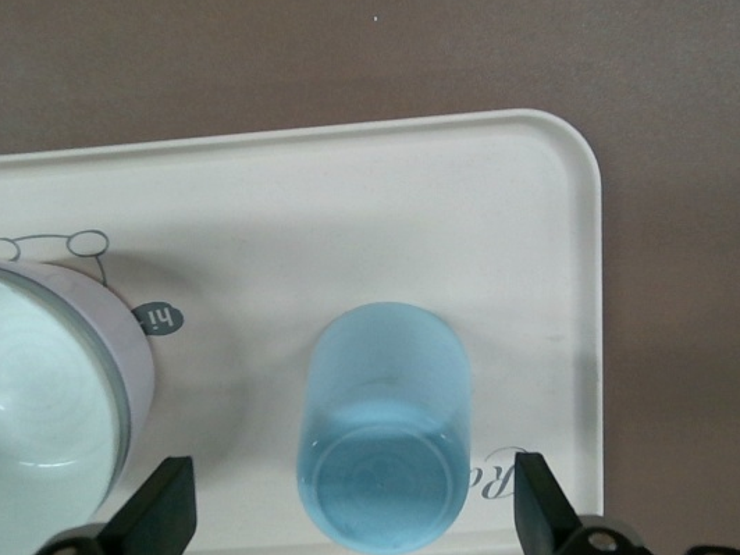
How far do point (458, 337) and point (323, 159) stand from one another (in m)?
0.10

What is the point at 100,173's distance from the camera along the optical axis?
0.24 metres

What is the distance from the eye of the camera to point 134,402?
0.709ft

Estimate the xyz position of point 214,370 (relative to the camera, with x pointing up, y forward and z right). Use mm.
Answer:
(-43, 254, -72)

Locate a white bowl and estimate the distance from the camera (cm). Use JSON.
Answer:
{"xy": [17, 401], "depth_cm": 24.5}

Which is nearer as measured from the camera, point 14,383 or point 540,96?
point 540,96

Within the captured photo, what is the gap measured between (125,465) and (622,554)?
18.4 centimetres

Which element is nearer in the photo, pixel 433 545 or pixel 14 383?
pixel 14 383

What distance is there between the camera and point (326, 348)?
233 mm

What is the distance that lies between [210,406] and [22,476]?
8.4 cm

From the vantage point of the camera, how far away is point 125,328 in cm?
22.9

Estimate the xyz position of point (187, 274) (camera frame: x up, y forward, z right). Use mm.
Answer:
(1, 244, -82)

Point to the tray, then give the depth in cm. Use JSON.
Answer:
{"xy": [358, 184], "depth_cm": 23.2}

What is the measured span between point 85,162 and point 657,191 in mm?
249

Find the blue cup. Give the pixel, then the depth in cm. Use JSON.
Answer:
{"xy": [387, 429], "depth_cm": 16.4}

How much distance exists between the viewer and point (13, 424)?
247mm

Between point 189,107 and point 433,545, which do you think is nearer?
point 189,107

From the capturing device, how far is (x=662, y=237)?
0.23m

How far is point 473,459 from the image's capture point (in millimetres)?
260

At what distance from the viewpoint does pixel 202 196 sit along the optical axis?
0.24 m
